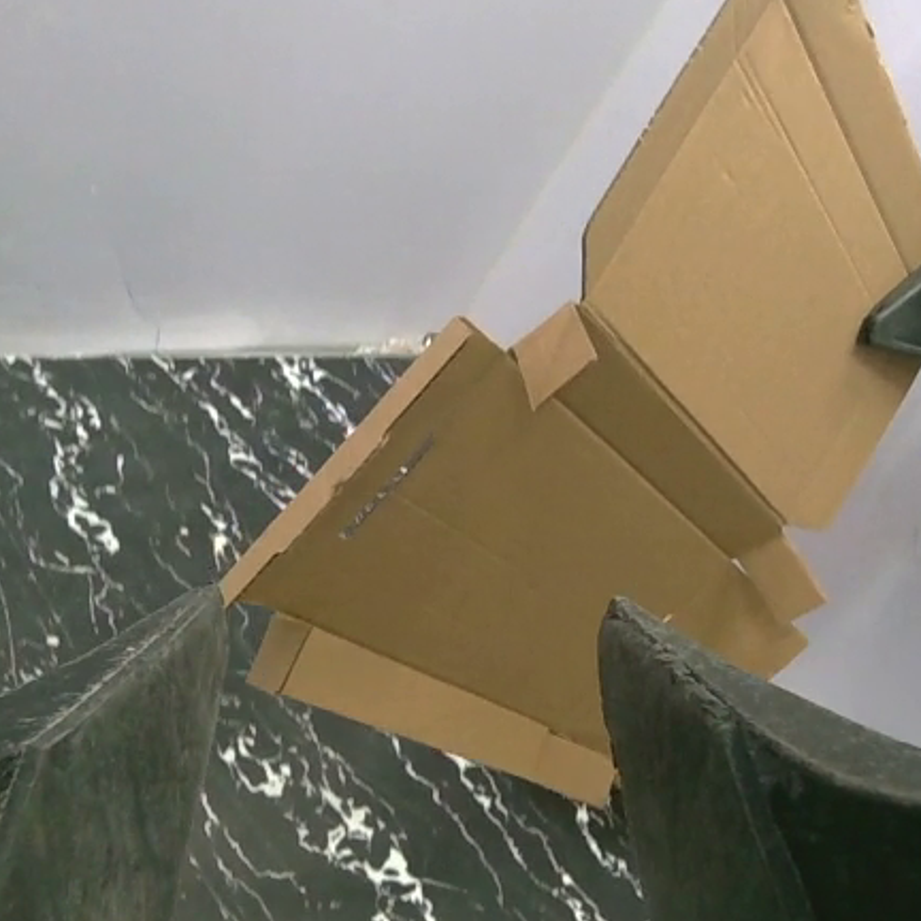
Is the cardboard at (696, 408) to the gripper's left or to its right? Answer: Right.
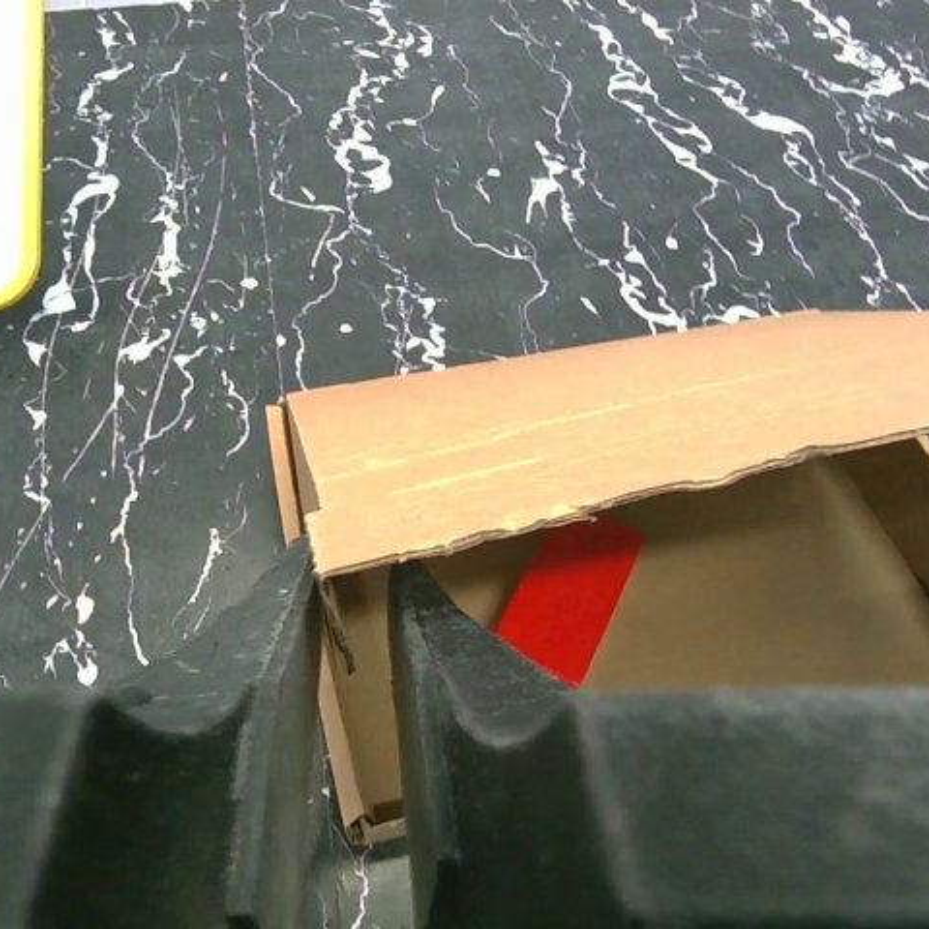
Is the box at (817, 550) to the gripper's left or to its right? Answer: Right.
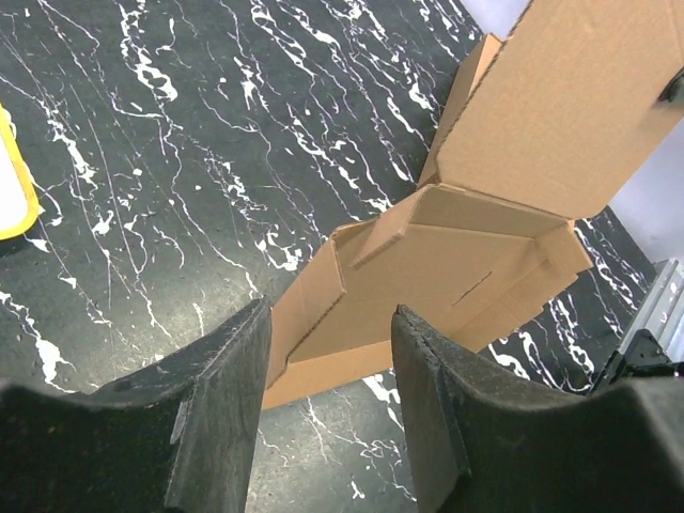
Is the box at (554, 114) to the gripper's left or to its right? Answer: Right.
